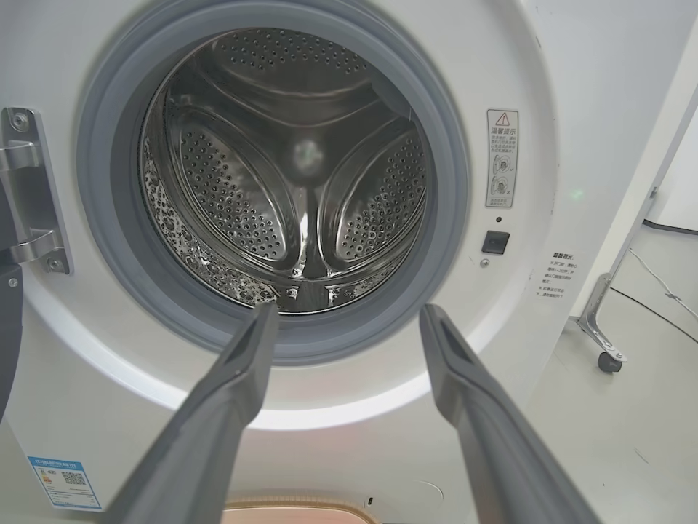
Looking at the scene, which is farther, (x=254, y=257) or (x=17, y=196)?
(x=254, y=257)

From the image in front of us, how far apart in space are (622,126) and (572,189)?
0.053 m

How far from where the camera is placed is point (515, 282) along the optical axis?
0.318 m

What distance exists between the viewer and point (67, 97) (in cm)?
25.7

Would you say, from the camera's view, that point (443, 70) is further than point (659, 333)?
No

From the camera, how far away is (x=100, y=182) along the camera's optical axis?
283 mm

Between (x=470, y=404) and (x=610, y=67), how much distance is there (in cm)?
27.7

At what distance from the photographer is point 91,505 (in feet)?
1.389

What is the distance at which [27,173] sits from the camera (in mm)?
272

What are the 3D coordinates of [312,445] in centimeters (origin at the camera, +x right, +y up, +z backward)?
(-4.4, -22.0, -41.6)

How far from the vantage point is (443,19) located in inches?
9.40

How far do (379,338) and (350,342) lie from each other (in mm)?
30

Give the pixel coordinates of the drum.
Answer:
(296,175)

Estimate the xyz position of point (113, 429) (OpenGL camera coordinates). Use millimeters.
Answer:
(-261, -186, -383)

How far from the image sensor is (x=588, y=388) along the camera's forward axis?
90.9cm

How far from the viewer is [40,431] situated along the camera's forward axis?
379mm

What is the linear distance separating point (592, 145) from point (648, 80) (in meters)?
0.053

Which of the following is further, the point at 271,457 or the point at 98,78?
the point at 271,457
